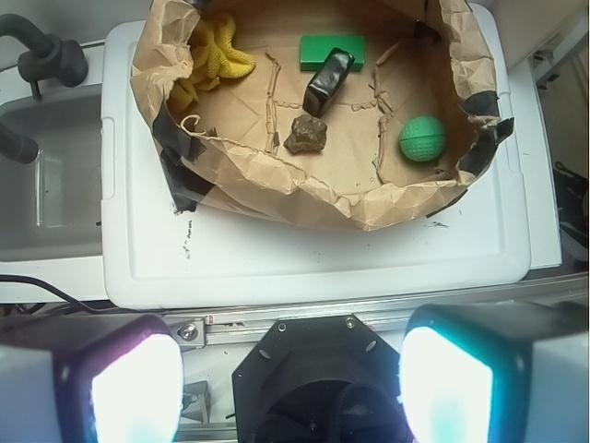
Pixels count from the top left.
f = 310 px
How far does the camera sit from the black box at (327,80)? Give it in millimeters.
263 millimeters
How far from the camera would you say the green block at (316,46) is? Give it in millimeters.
288 millimeters
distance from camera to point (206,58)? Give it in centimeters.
26.5 centimeters
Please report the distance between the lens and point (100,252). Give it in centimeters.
29.5 centimeters
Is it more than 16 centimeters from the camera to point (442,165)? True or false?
true
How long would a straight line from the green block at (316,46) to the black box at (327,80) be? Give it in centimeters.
5.3 centimeters
